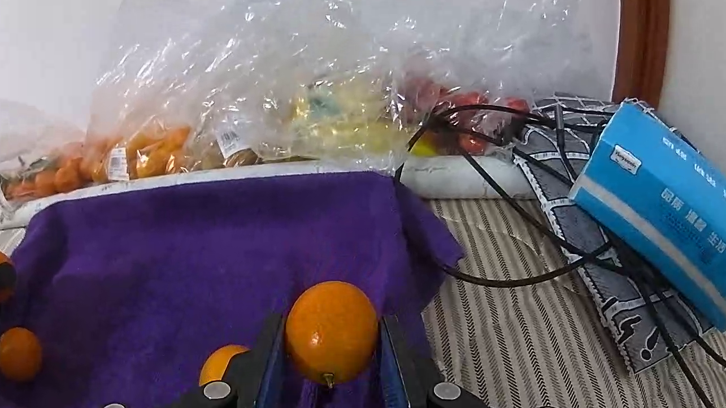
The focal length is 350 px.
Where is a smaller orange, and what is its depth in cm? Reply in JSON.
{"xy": [331, 330], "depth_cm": 10.3}
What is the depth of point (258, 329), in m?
0.183
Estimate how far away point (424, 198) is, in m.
0.258
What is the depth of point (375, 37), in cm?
26.4
